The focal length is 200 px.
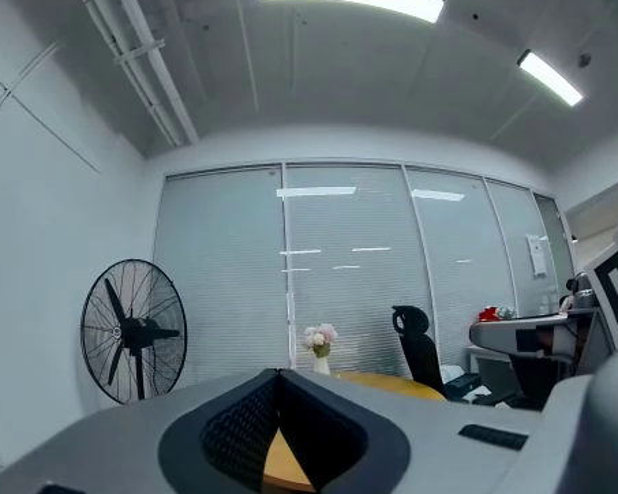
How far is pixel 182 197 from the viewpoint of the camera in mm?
1617

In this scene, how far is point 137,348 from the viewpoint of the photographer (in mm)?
821

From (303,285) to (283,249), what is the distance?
1.045 ft

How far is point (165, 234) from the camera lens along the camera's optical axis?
1495mm

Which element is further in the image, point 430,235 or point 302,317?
point 430,235

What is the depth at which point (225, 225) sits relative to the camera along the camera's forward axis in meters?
1.563

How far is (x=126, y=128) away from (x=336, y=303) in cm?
243.6

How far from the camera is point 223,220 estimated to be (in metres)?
1.577

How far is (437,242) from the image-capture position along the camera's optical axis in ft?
5.594

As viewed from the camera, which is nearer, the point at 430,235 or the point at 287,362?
the point at 287,362

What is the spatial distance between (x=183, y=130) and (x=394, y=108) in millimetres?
2353

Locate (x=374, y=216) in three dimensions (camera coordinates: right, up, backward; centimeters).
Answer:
(54.6, 25.9, -171.0)

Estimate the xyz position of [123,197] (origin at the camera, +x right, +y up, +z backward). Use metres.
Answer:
(-1.572, 0.473, -1.359)

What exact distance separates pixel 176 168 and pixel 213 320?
4.801 feet

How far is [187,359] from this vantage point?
3.950 ft

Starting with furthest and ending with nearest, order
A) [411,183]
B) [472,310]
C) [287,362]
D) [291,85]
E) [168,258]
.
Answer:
[291,85] > [411,183] > [472,310] > [168,258] > [287,362]

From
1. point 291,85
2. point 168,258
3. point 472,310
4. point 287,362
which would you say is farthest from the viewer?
point 291,85

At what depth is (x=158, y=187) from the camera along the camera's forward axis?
1.609 m

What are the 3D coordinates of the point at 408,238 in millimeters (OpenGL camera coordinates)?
(837, 83, -1682)

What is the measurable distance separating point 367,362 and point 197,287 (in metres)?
1.373

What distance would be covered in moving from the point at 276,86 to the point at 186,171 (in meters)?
1.509

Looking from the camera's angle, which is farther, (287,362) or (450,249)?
(450,249)

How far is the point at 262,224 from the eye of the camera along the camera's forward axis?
1594mm
